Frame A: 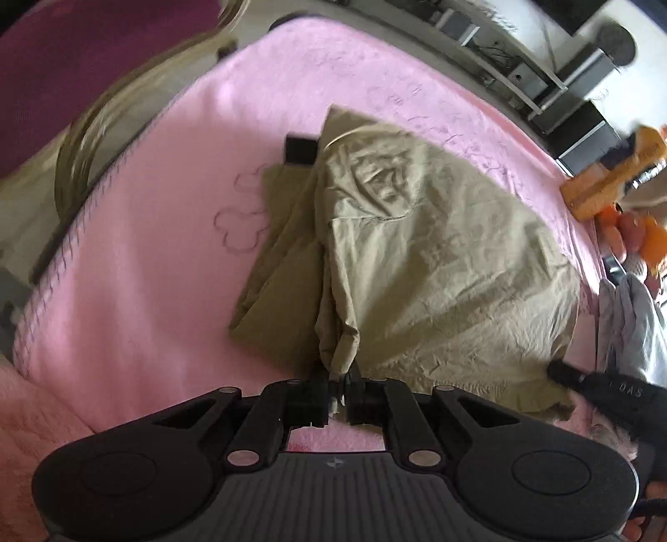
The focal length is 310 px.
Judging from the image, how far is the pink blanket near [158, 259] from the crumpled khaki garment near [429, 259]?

15.4 cm.

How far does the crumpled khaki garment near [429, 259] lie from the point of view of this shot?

16.9 cm.

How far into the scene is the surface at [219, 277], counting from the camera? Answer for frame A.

16.5 cm.

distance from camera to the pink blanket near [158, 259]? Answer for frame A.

15.4 cm.

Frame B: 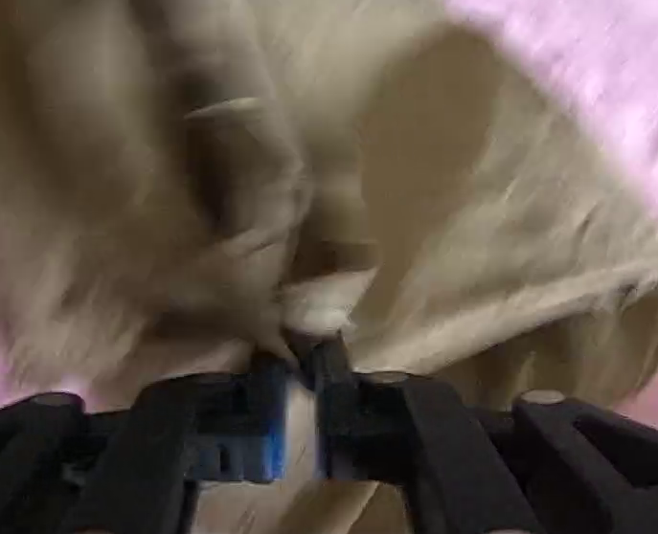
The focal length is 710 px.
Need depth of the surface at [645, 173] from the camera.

34.5 cm.

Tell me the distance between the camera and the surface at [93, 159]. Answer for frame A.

16.5 cm.

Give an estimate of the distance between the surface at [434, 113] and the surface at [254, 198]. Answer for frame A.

29.6 cm.

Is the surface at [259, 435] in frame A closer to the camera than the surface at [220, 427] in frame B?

Yes.

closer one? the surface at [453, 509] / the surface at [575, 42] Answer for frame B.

The surface at [453, 509].

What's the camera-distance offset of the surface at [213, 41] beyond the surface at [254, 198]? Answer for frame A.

3.8 cm.

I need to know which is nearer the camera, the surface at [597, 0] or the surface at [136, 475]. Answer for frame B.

The surface at [136, 475].

